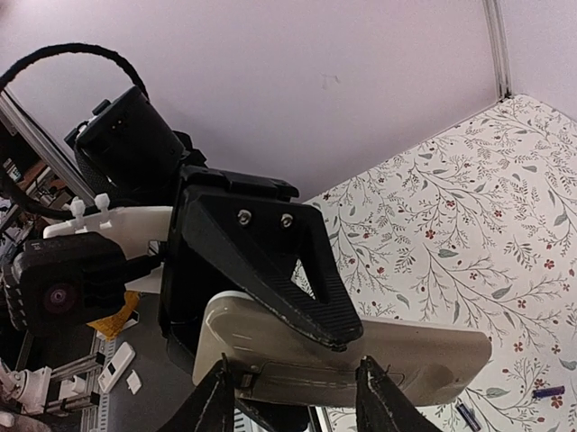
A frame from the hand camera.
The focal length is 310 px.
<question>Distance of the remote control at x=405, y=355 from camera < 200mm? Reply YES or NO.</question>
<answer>YES</answer>
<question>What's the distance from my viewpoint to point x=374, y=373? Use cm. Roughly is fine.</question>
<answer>approximately 8cm</answer>
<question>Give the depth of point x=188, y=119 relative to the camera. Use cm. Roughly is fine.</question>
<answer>approximately 57cm</answer>
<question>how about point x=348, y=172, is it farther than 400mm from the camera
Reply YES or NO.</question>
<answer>YES</answer>
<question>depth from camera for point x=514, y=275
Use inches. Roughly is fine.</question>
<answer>approximately 14in</answer>
